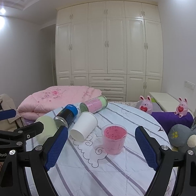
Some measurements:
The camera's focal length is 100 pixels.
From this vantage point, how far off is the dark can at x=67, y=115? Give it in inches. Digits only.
14.1
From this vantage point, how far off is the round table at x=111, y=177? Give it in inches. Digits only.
7.1
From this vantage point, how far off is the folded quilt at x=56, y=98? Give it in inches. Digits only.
44.5
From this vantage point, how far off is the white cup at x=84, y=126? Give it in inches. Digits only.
11.8
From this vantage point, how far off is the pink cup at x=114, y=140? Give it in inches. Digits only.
8.7
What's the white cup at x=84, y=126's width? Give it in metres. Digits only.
0.058
